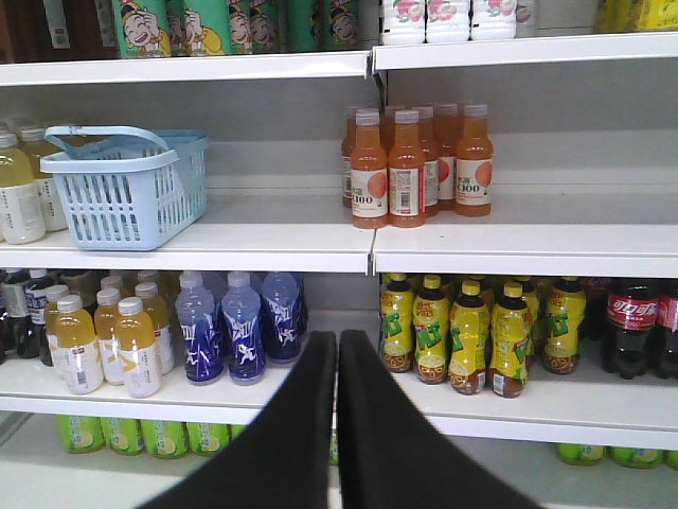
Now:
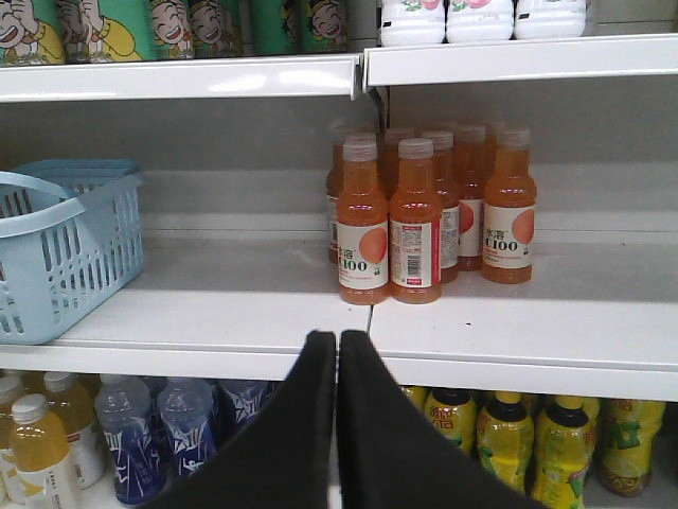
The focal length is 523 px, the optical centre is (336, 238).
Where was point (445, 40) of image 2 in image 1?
[425, 41]
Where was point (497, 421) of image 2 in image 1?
[463, 308]
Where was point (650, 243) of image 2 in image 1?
[583, 193]
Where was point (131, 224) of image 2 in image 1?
[200, 176]
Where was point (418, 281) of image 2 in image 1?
[408, 211]
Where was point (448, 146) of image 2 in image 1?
[430, 116]
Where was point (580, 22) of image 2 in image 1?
[512, 29]
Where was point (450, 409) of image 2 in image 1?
[431, 303]
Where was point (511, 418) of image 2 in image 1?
[472, 305]
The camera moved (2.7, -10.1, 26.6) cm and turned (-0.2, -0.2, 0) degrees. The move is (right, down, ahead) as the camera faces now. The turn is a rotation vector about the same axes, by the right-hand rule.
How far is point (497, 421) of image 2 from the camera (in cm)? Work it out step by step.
Same point in image 1: (463, 308)
Lens distortion: small
Without the rotation = (463, 308) rotated by (0.2, 0.2, 0) degrees = (465, 306)
Disparity in y = 306 − 421 = -115 px
Pixels from centre = 306 − 238 = 68 px
Depth = (focal length × move down − pixels from centre × move ahead) / disparity = (523 × (-10.1) − 68 × 26.6) / (-115) = (-5282.3 − 1808.8) / (-115) = -7091.1 / (-115) = 61.7 cm
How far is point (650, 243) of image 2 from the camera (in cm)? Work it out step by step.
Same point in image 1: (583, 193)
Lens distortion: small
Without the rotation = (583, 193) rotated by (0.2, 0.2, 0) degrees = (585, 191)
Disparity in x = 585 − 650 = -65 px
Pixels from centre = 585 − 336 = 249 px
Depth = (focal length × move right − pixels from centre × move ahead) / disparity = (523 × 2.7 − 249 × 26.6) / (-65) = (1412.1 − 6623.4) / (-65) = -5211.3 / (-65) = 80.2 cm
